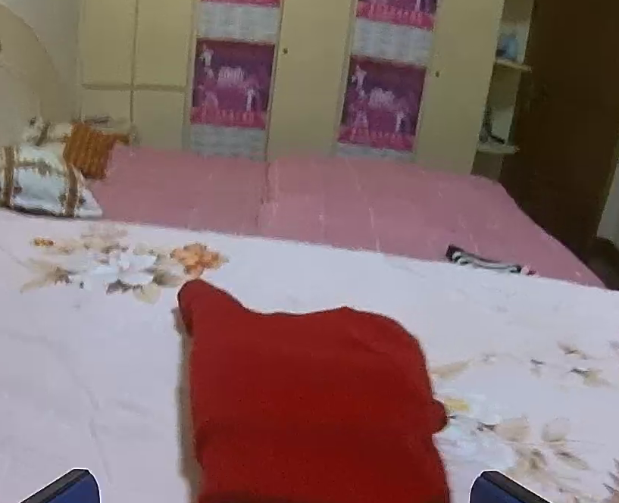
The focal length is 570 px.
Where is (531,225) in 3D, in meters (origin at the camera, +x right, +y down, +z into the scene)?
(0.785, -0.111, 1.907)

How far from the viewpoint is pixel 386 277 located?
0.719 metres

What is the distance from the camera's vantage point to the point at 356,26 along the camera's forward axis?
266.2cm

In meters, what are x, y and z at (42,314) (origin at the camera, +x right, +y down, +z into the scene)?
(-0.267, 0.057, 0.521)

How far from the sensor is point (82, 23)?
2.558 metres

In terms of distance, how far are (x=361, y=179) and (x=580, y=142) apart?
7.029ft

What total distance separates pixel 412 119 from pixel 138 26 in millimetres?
1464

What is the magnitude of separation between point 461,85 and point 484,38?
0.287m

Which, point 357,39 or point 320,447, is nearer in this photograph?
point 320,447

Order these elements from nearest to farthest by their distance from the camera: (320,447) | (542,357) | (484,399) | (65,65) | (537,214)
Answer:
1. (320,447)
2. (484,399)
3. (542,357)
4. (65,65)
5. (537,214)

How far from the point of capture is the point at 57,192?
148.3 centimetres

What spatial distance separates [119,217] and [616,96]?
3.196 meters

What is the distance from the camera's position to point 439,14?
2.646 metres

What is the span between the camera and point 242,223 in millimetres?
1653

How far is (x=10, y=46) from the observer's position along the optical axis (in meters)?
1.792

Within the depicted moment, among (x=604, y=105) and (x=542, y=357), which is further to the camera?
(x=604, y=105)

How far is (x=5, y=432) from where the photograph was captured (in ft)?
1.194
